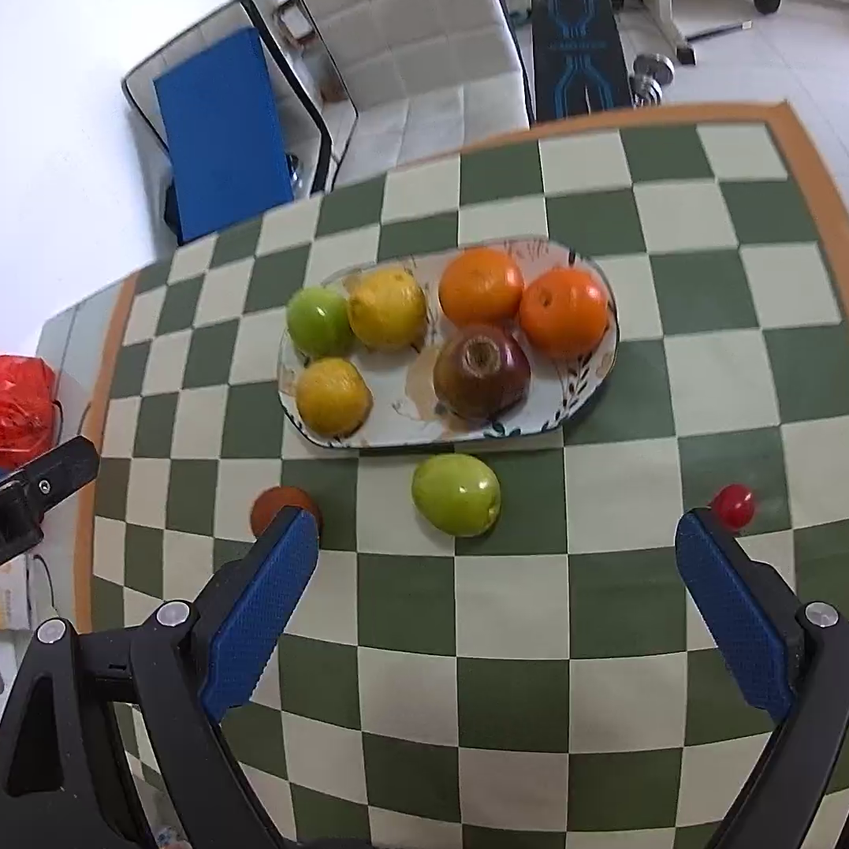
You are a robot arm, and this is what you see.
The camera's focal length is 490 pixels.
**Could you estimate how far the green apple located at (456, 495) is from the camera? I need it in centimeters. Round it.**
30 cm

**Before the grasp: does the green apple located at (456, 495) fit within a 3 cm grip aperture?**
no

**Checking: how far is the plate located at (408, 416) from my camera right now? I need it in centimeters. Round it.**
37 cm

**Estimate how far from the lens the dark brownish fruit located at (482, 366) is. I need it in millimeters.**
306 mm

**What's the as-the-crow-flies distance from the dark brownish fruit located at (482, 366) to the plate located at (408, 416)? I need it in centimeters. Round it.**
9 cm

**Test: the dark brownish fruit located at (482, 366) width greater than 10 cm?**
no

